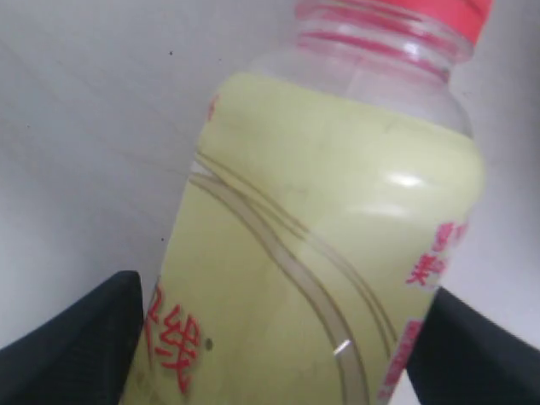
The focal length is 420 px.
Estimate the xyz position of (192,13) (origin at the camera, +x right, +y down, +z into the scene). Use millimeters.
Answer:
(-25, -61, 134)

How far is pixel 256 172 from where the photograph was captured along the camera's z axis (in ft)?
0.248

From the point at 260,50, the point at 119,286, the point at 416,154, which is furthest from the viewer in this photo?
the point at 260,50

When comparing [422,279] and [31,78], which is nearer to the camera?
[422,279]

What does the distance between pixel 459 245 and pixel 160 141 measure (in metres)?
0.104

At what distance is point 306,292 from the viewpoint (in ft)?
0.249

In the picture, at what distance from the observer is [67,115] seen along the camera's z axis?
0.476 ft

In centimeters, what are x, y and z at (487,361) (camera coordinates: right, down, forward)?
(4.0, 2.9, 8.0)

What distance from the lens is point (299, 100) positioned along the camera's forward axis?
2.98 inches

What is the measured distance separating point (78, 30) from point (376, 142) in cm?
11.6

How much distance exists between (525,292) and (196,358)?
110 millimetres

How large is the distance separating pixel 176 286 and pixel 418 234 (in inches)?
1.92

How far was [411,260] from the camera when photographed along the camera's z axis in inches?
3.02

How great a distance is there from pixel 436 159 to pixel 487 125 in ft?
0.228

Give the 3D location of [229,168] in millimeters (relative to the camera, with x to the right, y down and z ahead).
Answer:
(-8, -6, 79)

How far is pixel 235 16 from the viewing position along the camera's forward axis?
13.3 cm

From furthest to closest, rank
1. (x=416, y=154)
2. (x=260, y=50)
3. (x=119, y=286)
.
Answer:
1. (x=260, y=50)
2. (x=119, y=286)
3. (x=416, y=154)

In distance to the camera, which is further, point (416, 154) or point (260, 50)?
point (260, 50)

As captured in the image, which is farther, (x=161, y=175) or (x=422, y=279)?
(x=161, y=175)

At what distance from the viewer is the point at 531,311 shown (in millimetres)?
139

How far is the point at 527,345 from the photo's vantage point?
0.274 feet

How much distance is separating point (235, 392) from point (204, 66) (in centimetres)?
9.9

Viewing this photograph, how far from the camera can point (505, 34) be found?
0.125 m
